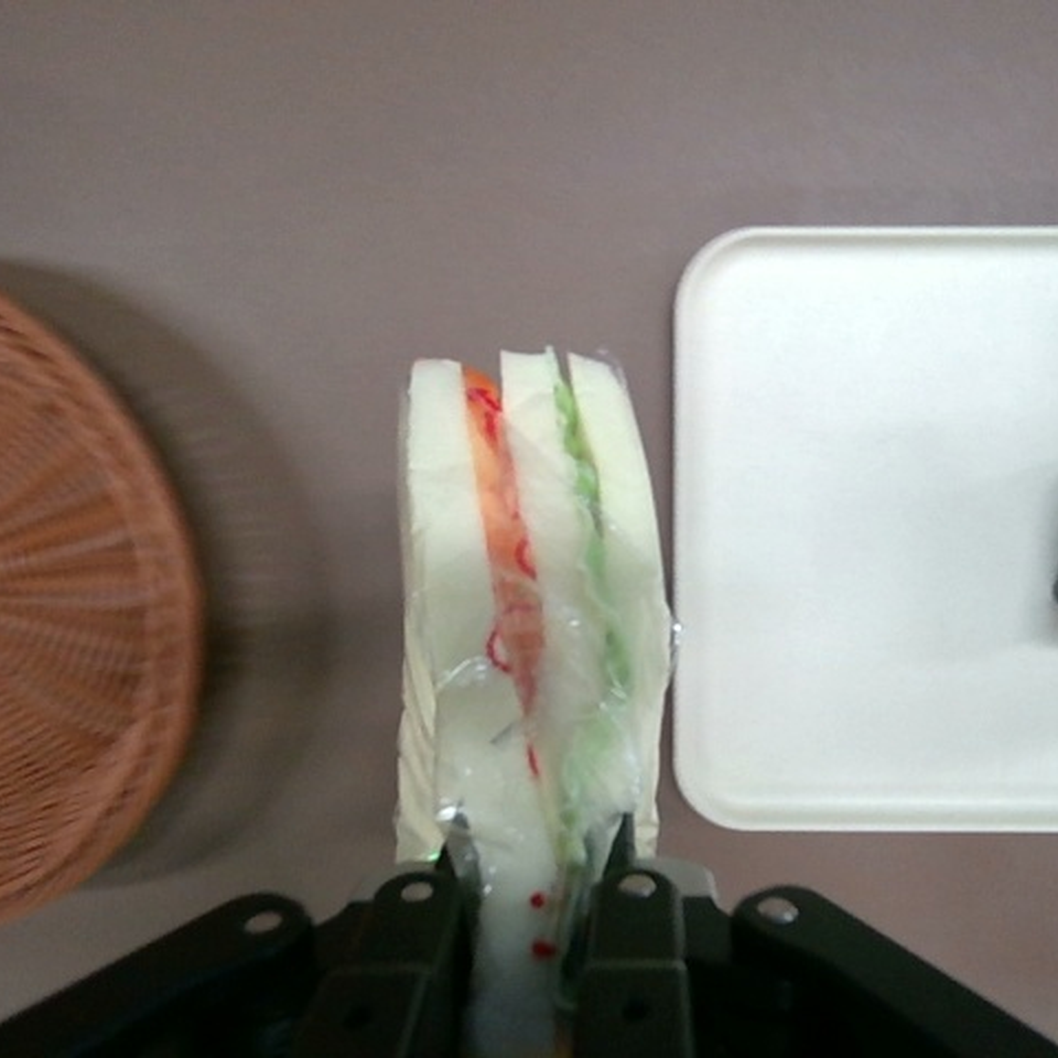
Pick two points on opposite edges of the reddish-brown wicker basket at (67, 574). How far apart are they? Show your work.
True size: about 22.1 cm
Edges: (70, 353), (70, 889)
Size in pixels = 889 - 353 = 536 px
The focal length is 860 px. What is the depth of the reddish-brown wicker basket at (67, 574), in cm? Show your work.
Depth = focal length * true size / size in pixels = 860 * 22.1 / 536 = 35.5 cm
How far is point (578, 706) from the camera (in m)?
0.139
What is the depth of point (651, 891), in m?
0.116
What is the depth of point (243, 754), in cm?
40.4
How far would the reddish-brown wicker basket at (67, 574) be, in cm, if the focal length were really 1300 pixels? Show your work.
Depth = focal length * true size / size in pixels = 1300 * 22.1 / 536 = 53.6 cm
